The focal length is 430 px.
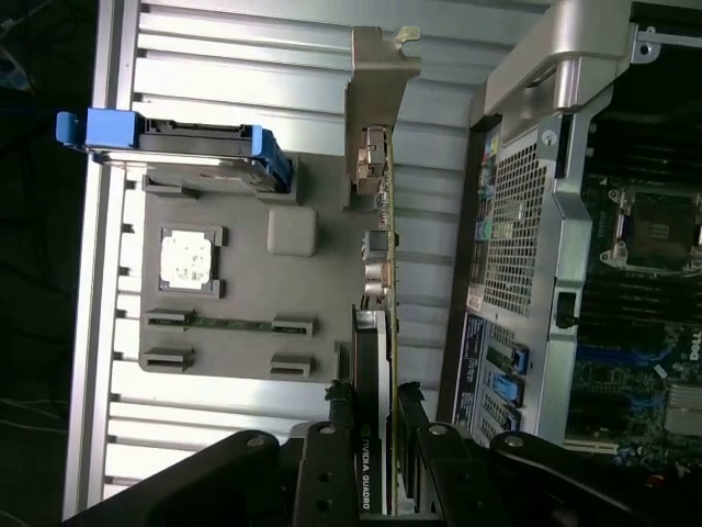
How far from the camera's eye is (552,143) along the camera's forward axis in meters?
0.247

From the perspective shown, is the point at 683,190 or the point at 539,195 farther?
the point at 683,190

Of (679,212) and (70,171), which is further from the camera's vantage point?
(70,171)

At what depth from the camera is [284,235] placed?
0.846 ft

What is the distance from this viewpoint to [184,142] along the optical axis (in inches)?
9.60

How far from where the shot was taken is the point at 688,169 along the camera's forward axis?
38.2cm

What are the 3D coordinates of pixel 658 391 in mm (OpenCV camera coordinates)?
(285, 113, 394)

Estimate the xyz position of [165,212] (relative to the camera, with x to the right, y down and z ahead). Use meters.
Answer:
(-0.171, -0.052, 0.399)

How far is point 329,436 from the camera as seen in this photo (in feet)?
0.344

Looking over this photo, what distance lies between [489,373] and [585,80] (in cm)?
23.7

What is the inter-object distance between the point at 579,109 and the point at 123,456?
482 mm

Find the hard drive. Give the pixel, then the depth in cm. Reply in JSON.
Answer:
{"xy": [199, 148], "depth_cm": 24.5}

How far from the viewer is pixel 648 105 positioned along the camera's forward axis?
0.349 m

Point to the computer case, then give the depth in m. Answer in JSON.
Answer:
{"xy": [527, 220], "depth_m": 0.282}

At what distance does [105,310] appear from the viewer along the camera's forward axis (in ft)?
1.350

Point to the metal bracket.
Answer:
(378,77)

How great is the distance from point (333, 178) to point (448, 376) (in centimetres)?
20.9

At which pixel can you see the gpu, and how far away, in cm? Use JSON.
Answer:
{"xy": [372, 374], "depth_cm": 14.6}

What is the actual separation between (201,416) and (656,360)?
431mm

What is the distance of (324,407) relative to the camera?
1.364 feet

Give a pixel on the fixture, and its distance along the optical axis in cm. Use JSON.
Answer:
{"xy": [319, 286], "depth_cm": 40.5}

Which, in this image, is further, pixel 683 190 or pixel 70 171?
pixel 70 171
